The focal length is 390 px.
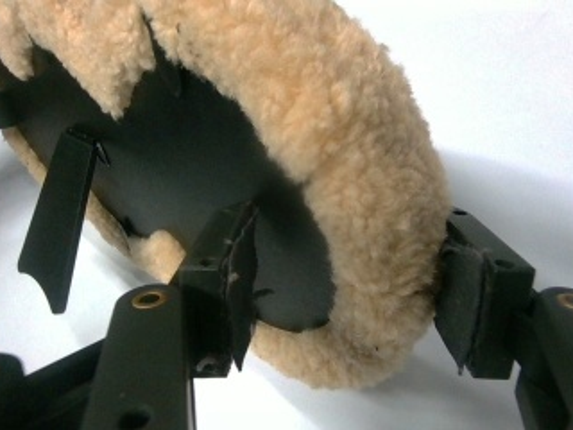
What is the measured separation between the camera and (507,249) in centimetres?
7.1

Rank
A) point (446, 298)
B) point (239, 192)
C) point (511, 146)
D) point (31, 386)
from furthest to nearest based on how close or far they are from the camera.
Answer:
1. point (511, 146)
2. point (239, 192)
3. point (446, 298)
4. point (31, 386)

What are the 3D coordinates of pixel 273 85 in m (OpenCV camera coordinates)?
(-0.003, -0.028, 0.084)

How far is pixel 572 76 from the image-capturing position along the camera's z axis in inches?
6.76

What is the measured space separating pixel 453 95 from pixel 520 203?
0.070 metres

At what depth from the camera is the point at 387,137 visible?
0.072 meters

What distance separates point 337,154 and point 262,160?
2.4cm

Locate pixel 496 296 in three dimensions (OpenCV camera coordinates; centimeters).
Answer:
(3.7, 1.4, 6.7)

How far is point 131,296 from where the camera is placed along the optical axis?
69mm

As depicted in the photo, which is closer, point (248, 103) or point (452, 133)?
point (248, 103)

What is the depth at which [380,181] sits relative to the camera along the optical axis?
7.4 centimetres

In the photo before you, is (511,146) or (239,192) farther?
(511,146)

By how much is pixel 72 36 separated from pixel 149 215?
0.082 m

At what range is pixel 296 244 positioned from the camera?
9.8 centimetres

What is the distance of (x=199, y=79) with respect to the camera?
0.297 ft

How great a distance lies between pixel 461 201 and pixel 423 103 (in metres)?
0.064

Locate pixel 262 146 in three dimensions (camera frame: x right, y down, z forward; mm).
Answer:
(-5, -16, 89)

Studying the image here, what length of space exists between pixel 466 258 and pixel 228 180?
6.3 cm

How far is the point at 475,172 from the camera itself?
0.166 m

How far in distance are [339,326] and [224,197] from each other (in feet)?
0.162

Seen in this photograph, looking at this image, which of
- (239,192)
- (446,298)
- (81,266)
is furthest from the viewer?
(81,266)

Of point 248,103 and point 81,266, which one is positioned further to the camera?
point 81,266

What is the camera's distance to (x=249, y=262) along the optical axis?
90 millimetres
